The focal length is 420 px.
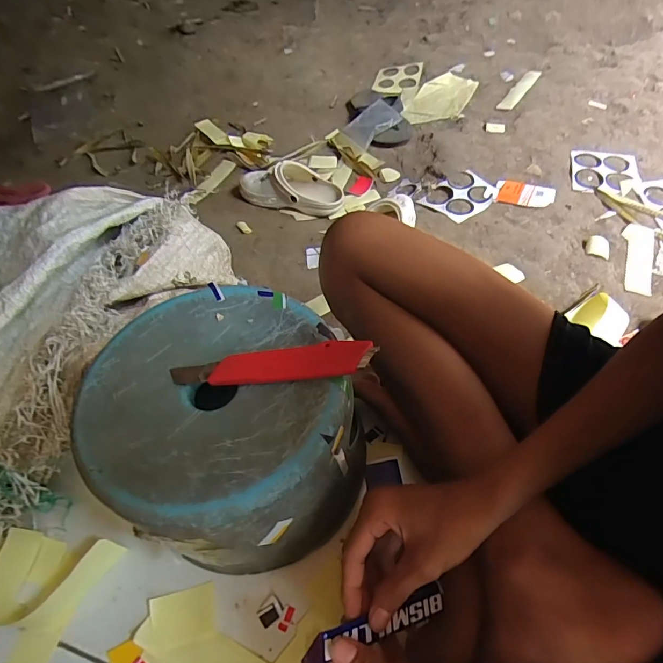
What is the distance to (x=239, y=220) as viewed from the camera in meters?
0.960

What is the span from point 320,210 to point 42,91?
101.3cm

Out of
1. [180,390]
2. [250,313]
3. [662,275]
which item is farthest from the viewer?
[662,275]

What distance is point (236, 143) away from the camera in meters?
1.164

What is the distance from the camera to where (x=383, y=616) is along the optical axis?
29.6 cm

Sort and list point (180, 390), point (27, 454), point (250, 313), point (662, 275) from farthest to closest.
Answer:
point (662, 275) → point (27, 454) → point (250, 313) → point (180, 390)

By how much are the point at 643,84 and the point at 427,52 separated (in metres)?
0.589

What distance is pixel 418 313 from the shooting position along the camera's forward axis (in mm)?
442

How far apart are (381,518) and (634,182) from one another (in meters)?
0.918

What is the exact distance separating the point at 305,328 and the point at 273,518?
6.40 inches

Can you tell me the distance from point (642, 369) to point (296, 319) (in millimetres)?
297

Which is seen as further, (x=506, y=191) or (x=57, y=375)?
(x=506, y=191)

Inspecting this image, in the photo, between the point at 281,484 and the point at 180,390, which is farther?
the point at 180,390

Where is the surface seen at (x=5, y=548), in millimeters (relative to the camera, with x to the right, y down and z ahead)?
(-338, 228, 448)

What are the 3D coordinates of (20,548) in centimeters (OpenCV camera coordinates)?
(-32.3, 22.8, 44.7)

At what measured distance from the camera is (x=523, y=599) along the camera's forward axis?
294 mm

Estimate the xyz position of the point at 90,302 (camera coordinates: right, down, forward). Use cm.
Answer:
(-27.2, -3.1, 50.9)

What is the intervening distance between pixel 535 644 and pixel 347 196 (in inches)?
34.57

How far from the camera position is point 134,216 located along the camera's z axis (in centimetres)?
60.2

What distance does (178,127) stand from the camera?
126.6 cm

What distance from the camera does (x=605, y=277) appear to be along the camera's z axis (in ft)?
2.343

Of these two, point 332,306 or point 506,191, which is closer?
point 332,306

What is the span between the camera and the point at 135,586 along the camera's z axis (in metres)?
0.418
